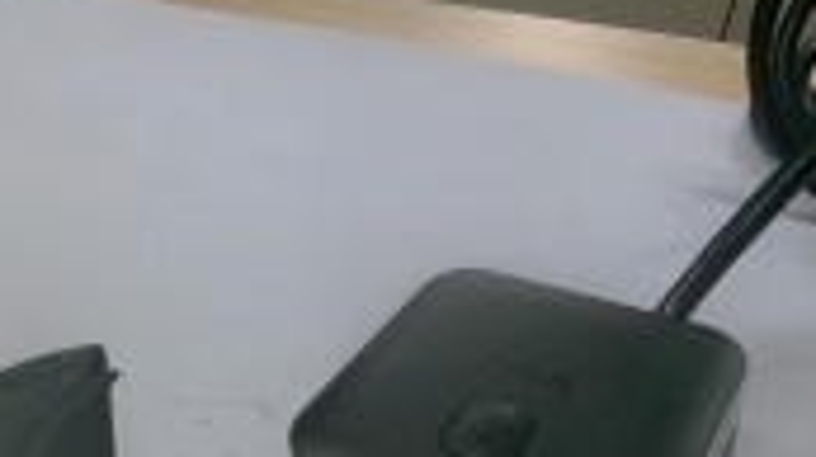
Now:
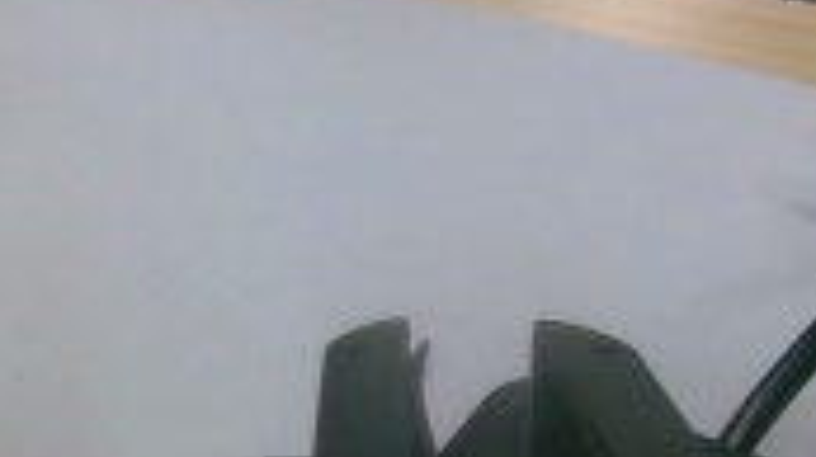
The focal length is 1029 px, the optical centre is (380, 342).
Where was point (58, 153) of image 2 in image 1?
[10, 164]
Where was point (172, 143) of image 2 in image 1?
[119, 153]
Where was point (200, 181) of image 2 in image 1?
[147, 183]
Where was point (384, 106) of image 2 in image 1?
[318, 119]
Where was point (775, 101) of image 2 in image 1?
[672, 108]
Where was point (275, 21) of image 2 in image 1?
[214, 53]
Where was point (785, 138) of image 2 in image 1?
[682, 137]
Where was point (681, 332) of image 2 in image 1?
[596, 287]
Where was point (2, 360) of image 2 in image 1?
out of view
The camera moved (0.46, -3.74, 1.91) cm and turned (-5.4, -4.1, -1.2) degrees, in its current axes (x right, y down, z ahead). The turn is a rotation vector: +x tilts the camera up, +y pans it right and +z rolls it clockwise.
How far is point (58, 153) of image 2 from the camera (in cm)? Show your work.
Match in image 1: (10, 164)
Lens distortion: small
Corrected for the turn = (10, 164) rotated by (5.4, 4.1, 1.2) degrees = (89, 60)
Shift in y = 60 - 153 = -93 px
Pixels from centre = 60 - 342 = -282 px
Depth = (focal length × move down - pixels from centre × move ahead) / shift = (1029 × (-3.74) - (-282) × 1.91) / (-93) = (-3848.46 - (-538.62)) / (-93) = -3309.84 / (-93) = 35.6 cm
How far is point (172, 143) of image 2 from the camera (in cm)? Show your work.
Match in image 1: (119, 153)
Lens distortion: small
Corrected for the turn = (119, 153) rotated by (5.4, 4.1, 1.2) degrees = (196, 50)
Shift in y = 50 - 143 = -93 px
Pixels from centre = 50 - 342 = -292 px
Depth = (focal length × move down - pixels from centre × move ahead) / shift = (1029 × (-3.74) - (-292) × 1.91) / (-93) = (-3848.46 - (-557.72)) / (-93) = -3290.74 / (-93) = 35.4 cm
